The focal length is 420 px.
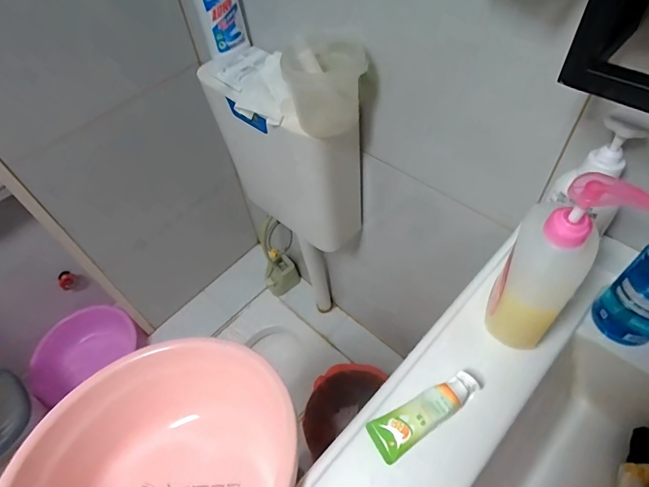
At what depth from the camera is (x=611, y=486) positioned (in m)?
0.524

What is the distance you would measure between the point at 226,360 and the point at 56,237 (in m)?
0.958

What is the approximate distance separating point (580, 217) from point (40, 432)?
2.065ft

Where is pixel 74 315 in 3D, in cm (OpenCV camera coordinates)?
(-87.1, 25.2, 145.3)

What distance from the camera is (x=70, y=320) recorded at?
4.759ft

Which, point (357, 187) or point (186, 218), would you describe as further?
point (186, 218)

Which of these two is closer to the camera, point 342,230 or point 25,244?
point 342,230

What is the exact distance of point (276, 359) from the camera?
145.8 cm

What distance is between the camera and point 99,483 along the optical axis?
20.84 inches

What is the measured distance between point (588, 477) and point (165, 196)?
1363 mm

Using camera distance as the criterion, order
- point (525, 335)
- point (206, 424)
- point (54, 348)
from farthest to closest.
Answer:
point (54, 348)
point (206, 424)
point (525, 335)

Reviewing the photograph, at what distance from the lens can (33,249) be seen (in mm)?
1243

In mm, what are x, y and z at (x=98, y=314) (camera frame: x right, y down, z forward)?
(-811, 256, 1496)

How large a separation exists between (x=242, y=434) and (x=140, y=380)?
0.160 m

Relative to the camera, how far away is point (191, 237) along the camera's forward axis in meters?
1.571

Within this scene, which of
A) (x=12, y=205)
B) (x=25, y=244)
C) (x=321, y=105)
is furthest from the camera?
(x=25, y=244)

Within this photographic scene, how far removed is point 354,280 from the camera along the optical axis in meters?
1.496

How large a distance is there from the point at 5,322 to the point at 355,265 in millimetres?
1143

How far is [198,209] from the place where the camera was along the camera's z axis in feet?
5.129

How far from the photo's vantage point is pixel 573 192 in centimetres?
33.6

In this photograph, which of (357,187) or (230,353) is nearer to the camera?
(230,353)

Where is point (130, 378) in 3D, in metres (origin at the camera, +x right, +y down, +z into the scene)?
(-0.264, 0.184, 0.568)

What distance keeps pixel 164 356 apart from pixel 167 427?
96mm
